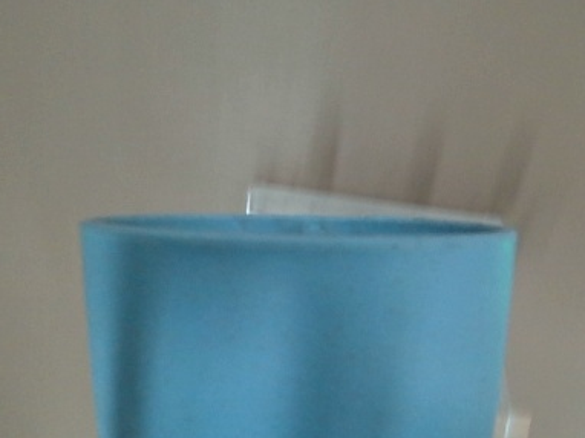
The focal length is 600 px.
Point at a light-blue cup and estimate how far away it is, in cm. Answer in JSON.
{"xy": [297, 369], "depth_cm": 9.3}
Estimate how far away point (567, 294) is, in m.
0.582
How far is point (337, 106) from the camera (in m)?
0.470
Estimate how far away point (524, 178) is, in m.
0.506
